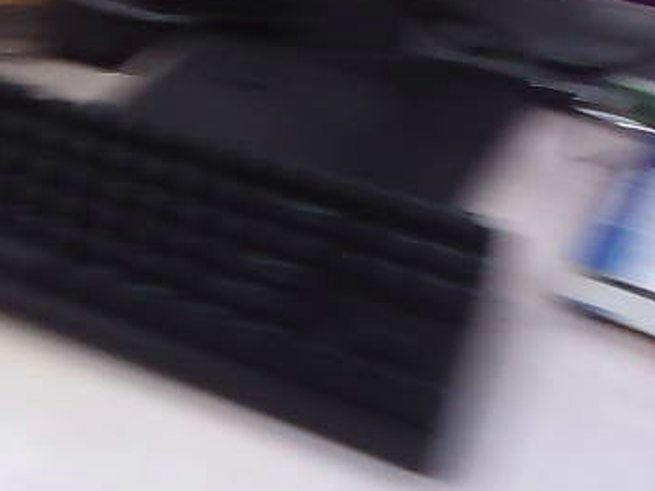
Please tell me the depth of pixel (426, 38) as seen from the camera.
~24.9 inches

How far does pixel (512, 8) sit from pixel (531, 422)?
~13.9 inches

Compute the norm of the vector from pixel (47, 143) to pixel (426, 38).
~12.7 inches

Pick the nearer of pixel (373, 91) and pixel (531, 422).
pixel (531, 422)

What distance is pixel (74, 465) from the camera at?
~11.6 inches

